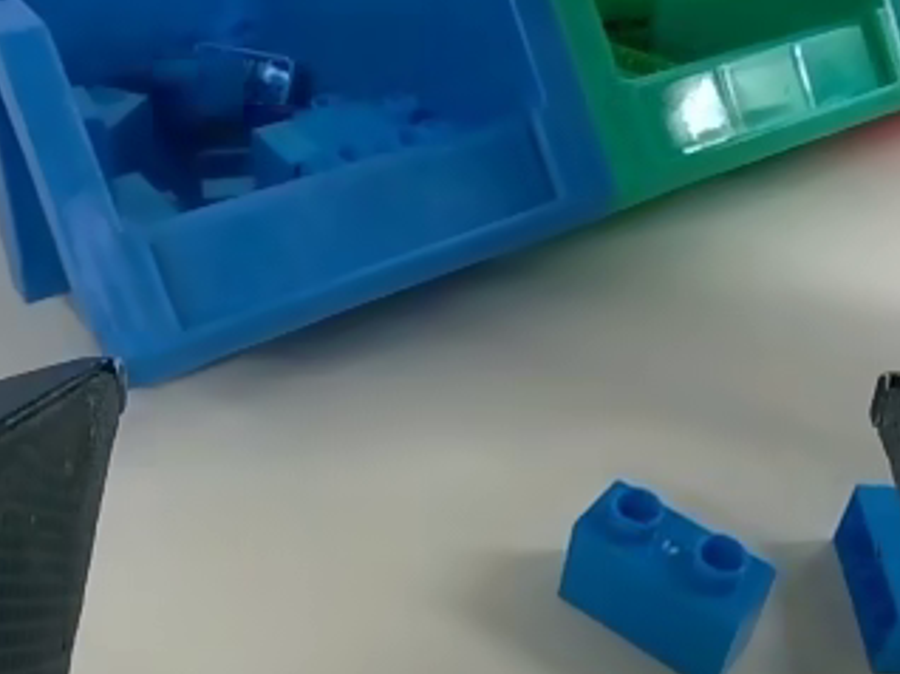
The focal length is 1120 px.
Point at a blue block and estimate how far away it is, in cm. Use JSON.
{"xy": [680, 587], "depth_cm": 18.2}
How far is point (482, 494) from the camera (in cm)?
21.4
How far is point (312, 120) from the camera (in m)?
0.271
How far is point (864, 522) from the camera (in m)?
0.201
